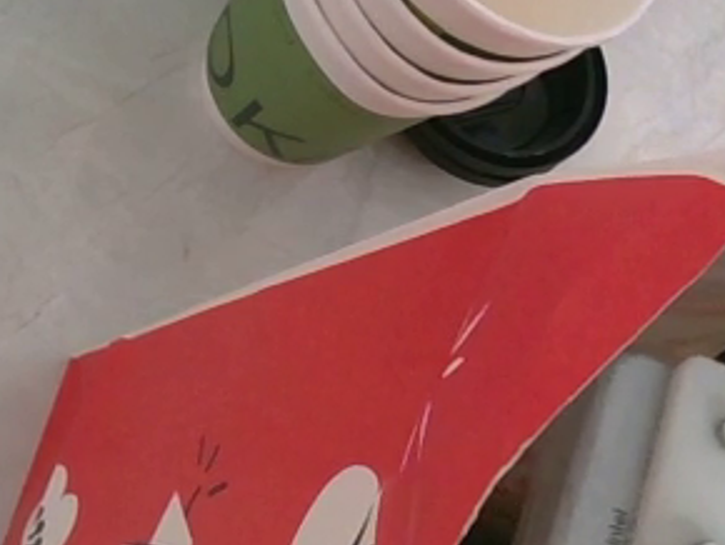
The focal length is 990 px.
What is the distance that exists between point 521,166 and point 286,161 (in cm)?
9.4

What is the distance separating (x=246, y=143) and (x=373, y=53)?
0.109 m

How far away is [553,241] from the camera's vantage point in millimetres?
99

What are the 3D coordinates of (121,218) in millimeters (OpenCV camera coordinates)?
(-81, -18, 333)

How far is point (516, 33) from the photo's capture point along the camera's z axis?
223mm

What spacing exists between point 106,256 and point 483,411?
25.6 centimetres

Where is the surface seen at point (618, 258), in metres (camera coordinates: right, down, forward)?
(0.024, -0.001, 0.090)

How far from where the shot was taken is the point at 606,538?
14.2 centimetres

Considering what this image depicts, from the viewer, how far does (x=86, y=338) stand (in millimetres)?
320

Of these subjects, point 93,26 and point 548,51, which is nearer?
point 548,51

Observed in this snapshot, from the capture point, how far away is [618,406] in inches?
5.83

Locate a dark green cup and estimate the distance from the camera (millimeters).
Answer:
(263, 96), 308 millimeters

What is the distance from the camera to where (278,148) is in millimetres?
337

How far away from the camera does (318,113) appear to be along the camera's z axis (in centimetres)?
29.3

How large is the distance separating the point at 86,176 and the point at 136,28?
0.190 feet

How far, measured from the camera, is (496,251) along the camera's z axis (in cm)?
10.6

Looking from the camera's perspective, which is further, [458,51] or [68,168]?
[68,168]

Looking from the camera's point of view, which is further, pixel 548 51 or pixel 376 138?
pixel 376 138
